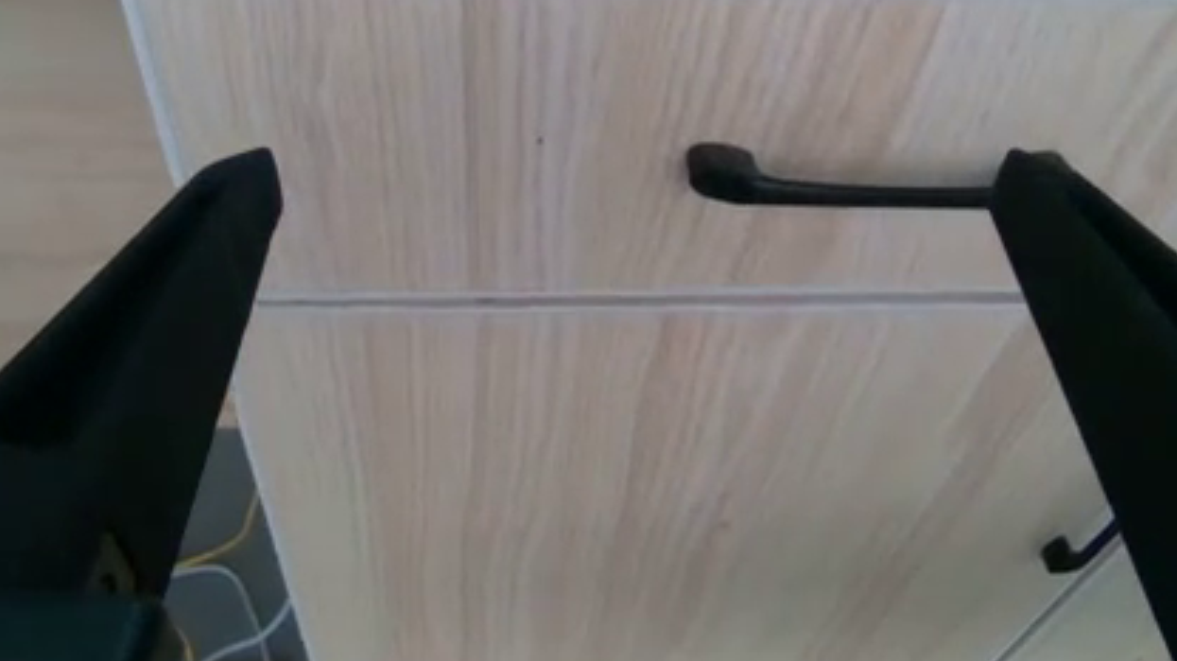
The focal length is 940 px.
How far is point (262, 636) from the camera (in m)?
1.020
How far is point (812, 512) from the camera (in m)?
0.454
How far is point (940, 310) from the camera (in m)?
0.353
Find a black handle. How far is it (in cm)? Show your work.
Location: (846, 191)
Opposite edges: (685, 166), (951, 209)
Span in pixels = √((951 - 685)² + (209 - 166)²) = 269 px
Real span ≈ 8.7 cm
Depth = focal length · real span / span in pixels = 940 · 8.7 / 269 = 30.4 cm
